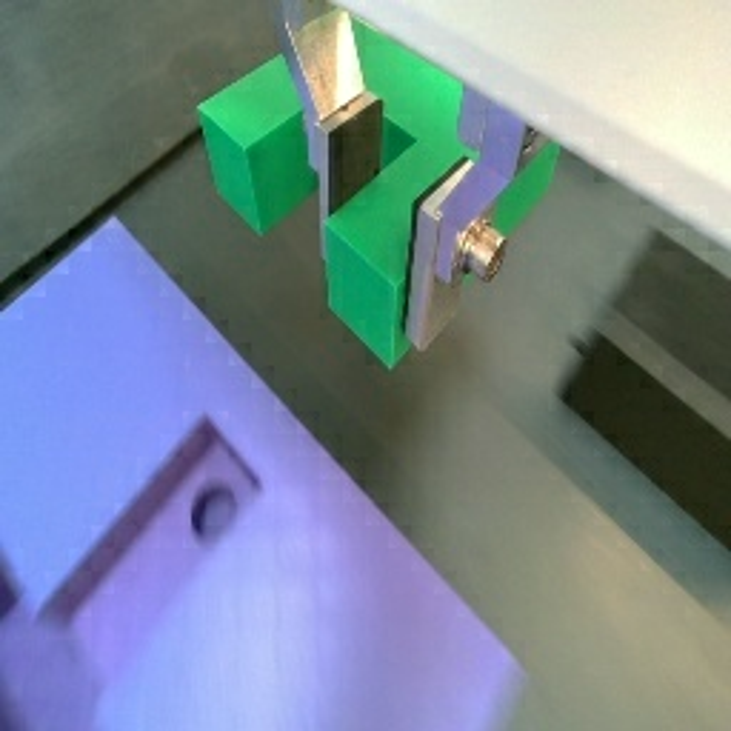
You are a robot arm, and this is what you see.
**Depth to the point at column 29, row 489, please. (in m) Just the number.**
0.167

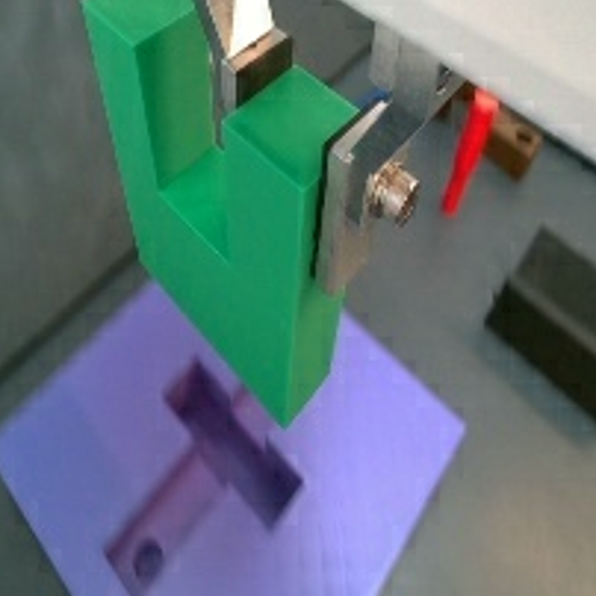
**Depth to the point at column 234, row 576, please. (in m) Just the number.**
0.266

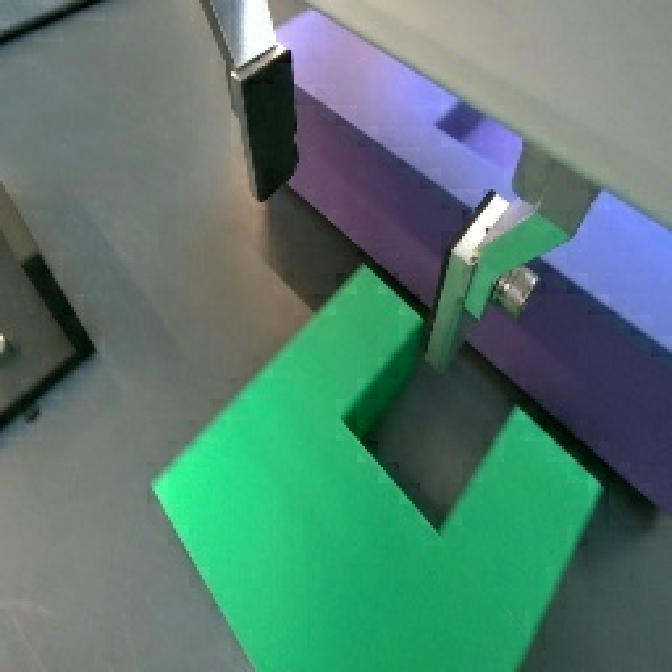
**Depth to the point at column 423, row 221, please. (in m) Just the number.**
0.167

